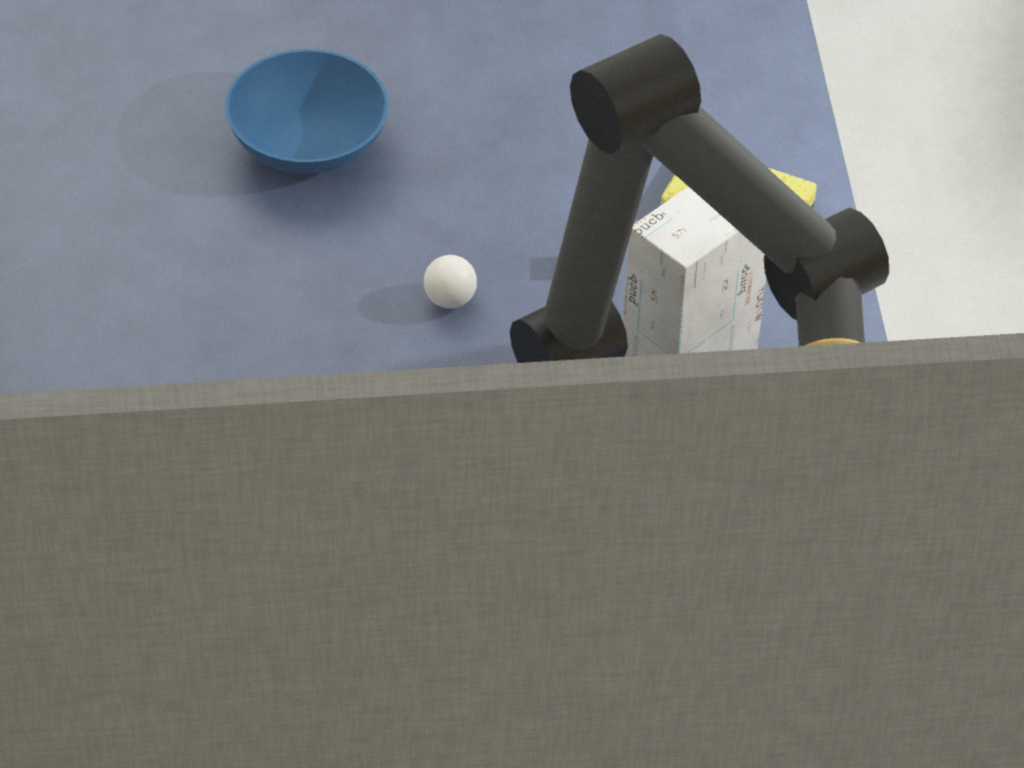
camera range to the bowl @ (x=306, y=110) - 2.93 meters
camera range to the box @ (x=691, y=282) - 2.62 meters
camera range to the spot at (x=618, y=89) - 2.31 meters
camera range to the ball @ (x=450, y=281) - 2.76 meters
camera range to the spot at (x=630, y=720) - 2.32 meters
camera range to the spot at (x=860, y=349) - 2.09 meters
the spot at (x=347, y=110) depth value - 2.93 meters
